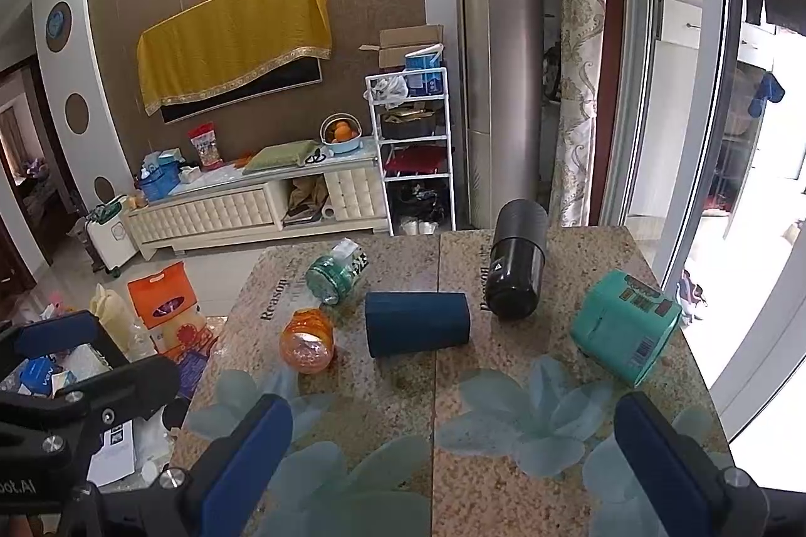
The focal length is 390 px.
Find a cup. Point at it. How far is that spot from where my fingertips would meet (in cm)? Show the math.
Where the fingertips would meet: pixel (458, 391), depth ≈ 12.9 cm
Cup: pixel (417, 324), depth ≈ 41.7 cm
Ahead = object depth - fingertip depth = 41.7 - 12.9 = 28.8 cm
Right of the fingertips ≈ -4.3 cm
Down from the fingertips ≈ 0.6 cm
Straight-line distance = √(ahead² + right² + down²) = √(28.8² + (-4.3)² + 0.6²) = 29.1 cm
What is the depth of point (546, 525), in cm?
29.4
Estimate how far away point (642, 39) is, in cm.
113.9
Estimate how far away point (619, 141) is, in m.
1.474
